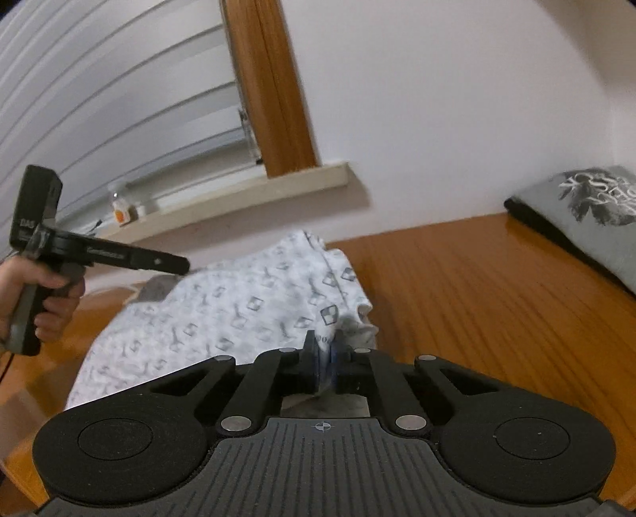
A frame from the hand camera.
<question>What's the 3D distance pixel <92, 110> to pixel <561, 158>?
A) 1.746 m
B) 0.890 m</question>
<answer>B)</answer>
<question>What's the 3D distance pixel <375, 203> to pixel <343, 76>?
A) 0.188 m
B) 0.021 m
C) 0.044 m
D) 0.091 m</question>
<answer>A)</answer>
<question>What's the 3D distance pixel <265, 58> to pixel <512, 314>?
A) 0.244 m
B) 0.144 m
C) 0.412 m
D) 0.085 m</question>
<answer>C)</answer>
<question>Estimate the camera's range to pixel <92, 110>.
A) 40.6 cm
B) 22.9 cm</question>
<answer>A)</answer>
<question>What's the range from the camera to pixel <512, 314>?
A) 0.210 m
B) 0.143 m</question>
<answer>A)</answer>
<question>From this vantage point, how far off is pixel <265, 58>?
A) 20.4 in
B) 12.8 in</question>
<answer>B)</answer>
